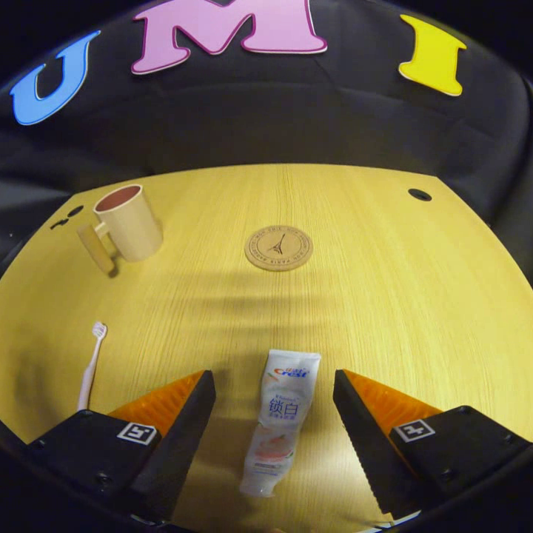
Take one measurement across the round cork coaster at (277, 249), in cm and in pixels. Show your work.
True size: about 9.4 cm
Edges: (245, 248), (312, 248)
Size in pixels = 312 - 245 = 67 px
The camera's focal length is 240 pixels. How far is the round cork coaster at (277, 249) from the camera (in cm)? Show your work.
Distance from the camera = focal length * true size / size in pixels = 240 * 9.4 / 67 = 33.7 cm
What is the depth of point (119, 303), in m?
0.260
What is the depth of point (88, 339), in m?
0.220
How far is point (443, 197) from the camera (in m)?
0.422
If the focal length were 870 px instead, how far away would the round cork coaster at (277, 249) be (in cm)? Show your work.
Distance from the camera = focal length * true size / size in pixels = 870 * 9.4 / 67 = 122.1 cm
